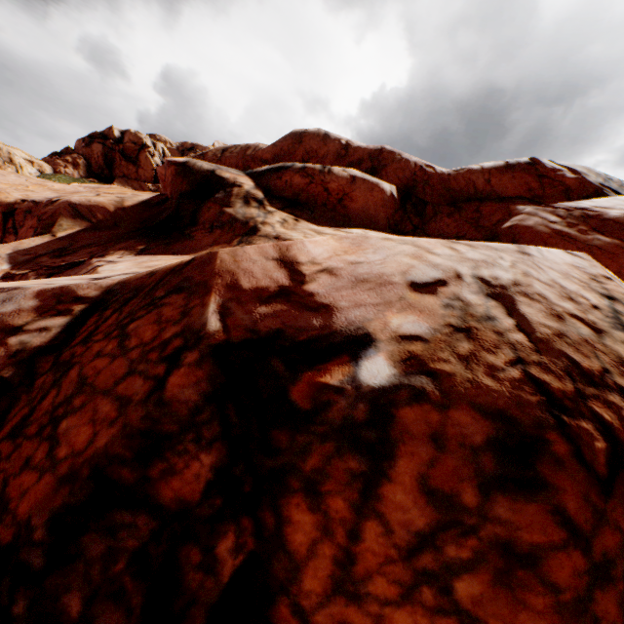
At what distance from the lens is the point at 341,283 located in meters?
4.17

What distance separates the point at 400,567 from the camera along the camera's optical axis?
2695mm

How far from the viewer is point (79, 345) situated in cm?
439

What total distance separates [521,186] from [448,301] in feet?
50.1

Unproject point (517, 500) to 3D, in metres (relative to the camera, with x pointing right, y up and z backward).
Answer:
(1.61, -1.48, -2.45)

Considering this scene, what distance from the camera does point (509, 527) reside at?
2.45 meters

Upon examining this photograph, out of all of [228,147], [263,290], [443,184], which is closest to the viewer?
[263,290]

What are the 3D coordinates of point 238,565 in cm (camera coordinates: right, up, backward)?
(-75, -258, -319)

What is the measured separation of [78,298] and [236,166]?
18.0 meters

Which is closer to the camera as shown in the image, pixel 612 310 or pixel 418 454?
pixel 418 454

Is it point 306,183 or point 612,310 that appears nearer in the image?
point 612,310

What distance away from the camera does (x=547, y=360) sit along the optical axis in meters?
3.12

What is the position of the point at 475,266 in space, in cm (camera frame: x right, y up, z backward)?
(243, 67, -464)

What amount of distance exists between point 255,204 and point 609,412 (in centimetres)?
1176

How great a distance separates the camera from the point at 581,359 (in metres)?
3.28

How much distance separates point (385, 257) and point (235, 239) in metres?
6.90

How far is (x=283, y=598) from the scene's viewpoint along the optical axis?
3072mm

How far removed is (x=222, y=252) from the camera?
4355mm

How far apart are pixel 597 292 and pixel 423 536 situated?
4.41 meters

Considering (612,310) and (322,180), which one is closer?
(612,310)

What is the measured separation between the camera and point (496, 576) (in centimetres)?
246

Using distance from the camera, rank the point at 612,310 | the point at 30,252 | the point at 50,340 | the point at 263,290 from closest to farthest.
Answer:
the point at 263,290
the point at 612,310
the point at 50,340
the point at 30,252

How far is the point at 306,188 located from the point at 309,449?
1328 centimetres
